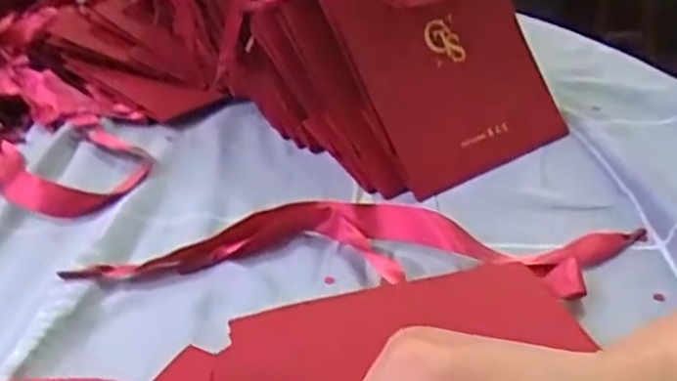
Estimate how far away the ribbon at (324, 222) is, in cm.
35.6
